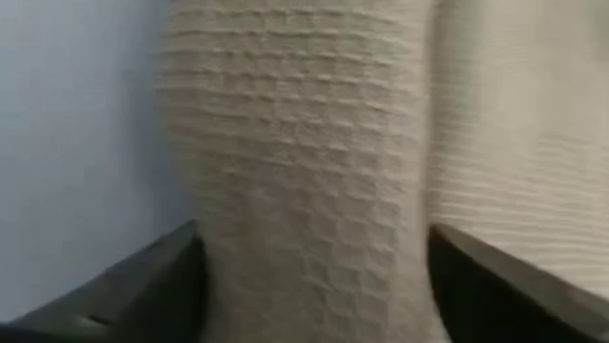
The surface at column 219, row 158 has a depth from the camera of 8.7 centimeters.
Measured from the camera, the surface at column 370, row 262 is 8.2 centimeters away.
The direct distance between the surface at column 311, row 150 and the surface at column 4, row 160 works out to 7.2 centimeters.
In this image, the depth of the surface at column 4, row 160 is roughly 9.6 centimeters.
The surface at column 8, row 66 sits 9.7 centimeters from the camera.
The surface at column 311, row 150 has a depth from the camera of 8.3 centimeters.
